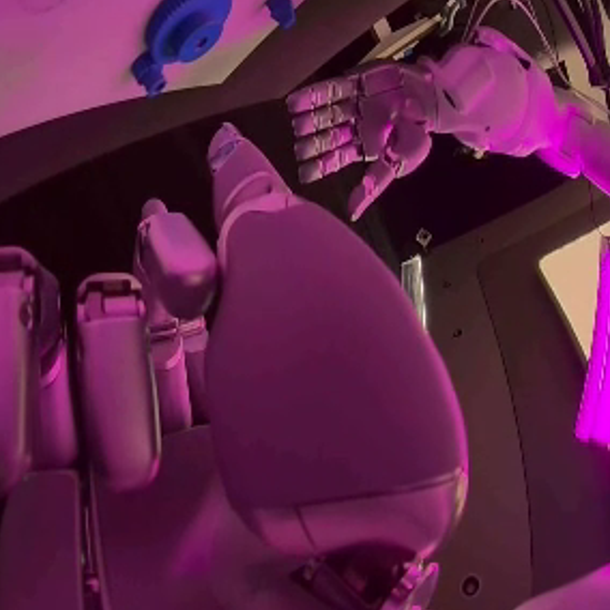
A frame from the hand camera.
[request] How much distance separates the camera from the surface at column 149, row 59?
A. 1.3 cm
B. 2.9 cm
C. 6.3 cm
D. 13.9 cm
[reply] D
[request] Tell which is farther away: the surface at column 308, row 104 or the surface at column 443, row 297.
A. the surface at column 308, row 104
B. the surface at column 443, row 297
[reply] B
[request] Between the surface at column 39, row 39 and the surface at column 308, row 104, how far is it?
A. 9.1 cm
B. 22.5 cm
C. 14.3 cm
[reply] B
[request] Could you work out the distance between the surface at column 379, row 102 and the surface at column 443, row 297?
A. 170.4 cm
B. 264.9 cm
C. 109.7 cm
D. 70.5 cm
[reply] B
[request] Say whether the surface at column 63, row 1 sits closer to the lens than the surface at column 407, row 233 does.
A. No
B. Yes
[reply] B
